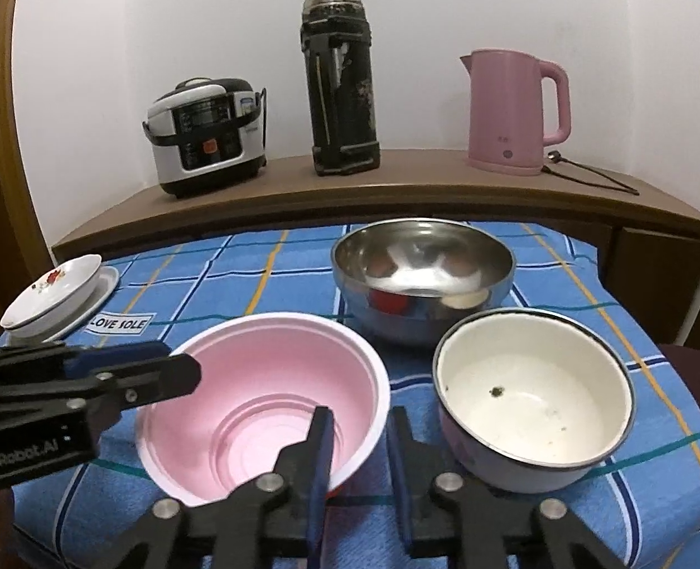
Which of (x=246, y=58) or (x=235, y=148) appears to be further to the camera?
(x=246, y=58)

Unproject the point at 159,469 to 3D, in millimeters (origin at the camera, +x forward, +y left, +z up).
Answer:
(107, 78, -72)

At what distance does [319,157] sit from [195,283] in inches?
11.62

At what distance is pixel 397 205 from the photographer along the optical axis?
468 mm

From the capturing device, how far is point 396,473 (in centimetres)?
8.2

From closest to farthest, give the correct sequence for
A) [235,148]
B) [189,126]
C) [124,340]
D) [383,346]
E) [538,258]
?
[383,346]
[124,340]
[538,258]
[189,126]
[235,148]

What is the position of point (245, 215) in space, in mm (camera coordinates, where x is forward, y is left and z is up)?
(478, 151, 104)

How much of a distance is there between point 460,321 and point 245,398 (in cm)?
12.6

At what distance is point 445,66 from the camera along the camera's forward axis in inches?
26.80

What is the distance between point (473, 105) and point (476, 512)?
63.4cm

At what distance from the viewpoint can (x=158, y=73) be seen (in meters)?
0.684

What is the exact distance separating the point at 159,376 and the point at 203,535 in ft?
0.278

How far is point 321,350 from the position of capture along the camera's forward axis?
0.572ft

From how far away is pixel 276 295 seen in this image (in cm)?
30.8

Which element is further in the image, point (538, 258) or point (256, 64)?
point (256, 64)

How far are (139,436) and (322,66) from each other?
502 millimetres

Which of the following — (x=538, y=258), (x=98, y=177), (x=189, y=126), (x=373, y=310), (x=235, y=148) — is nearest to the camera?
(x=373, y=310)

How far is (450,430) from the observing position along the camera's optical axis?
0.128m

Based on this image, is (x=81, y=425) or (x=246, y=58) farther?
(x=246, y=58)

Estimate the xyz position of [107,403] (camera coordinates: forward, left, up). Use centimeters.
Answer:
(9.3, 8.6, -3.8)

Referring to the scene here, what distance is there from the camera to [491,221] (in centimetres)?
46.2

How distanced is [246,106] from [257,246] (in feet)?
0.983

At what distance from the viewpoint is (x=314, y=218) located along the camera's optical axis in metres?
0.485
